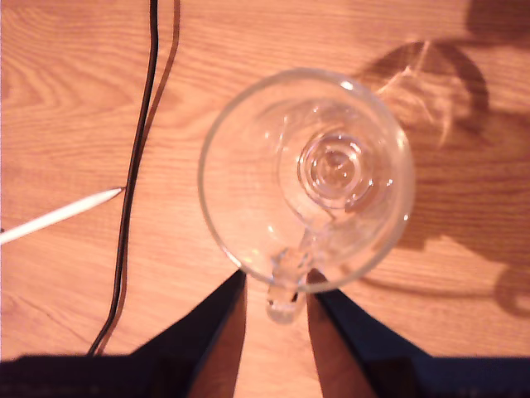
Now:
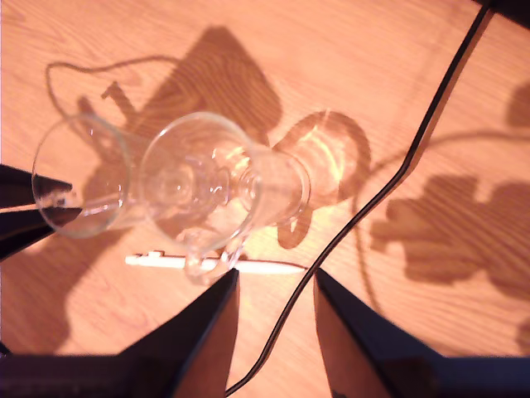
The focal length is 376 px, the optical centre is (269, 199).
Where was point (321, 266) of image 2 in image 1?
[137, 179]
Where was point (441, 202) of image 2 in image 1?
[212, 66]
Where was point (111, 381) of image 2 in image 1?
on the gripper
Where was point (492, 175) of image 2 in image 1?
[243, 17]
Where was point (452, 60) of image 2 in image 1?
out of view
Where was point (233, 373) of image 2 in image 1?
[104, 319]
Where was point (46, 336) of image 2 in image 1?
out of view
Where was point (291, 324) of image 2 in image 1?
[134, 248]
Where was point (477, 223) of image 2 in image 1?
[248, 72]
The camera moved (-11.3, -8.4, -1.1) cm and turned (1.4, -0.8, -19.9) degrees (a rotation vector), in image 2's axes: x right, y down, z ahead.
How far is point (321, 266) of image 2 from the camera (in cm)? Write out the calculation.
Same point in image 1: (137, 179)
Lens distortion: small
With the camera's turn undone = (137, 179) rotated by (-1.4, 0.8, 19.9) degrees = (156, 146)
Disparity in x = 156 - 321 = -165 px
Pixels from centre = 156 - 269 = -113 px
Depth = (focal length × move right - pixels from centre × move ahead) / disparity = (376 × (-11.3) - (-113) × (-1.1)) / (-165) = (-4248.8 - 124.3) / (-165) = -4373.1 / (-165) = 26.5 cm
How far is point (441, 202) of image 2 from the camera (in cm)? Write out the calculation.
Same point in image 1: (212, 66)
Lens distortion: small
With the camera's turn undone = (212, 66) rotated by (-1.4, 0.8, 19.9) degrees = (264, 66)
Disparity in x = 264 - 441 = -177 px
Pixels from centre = 264 - 269 = -5 px
Depth = (focal length × move right - pixels from centre × move ahead) / disparity = (376 × (-11.3) - (-5) × (-1.1)) / (-177) = (-4248.8 - 5.5) / (-177) = -4254.3 / (-177) = 24.0 cm
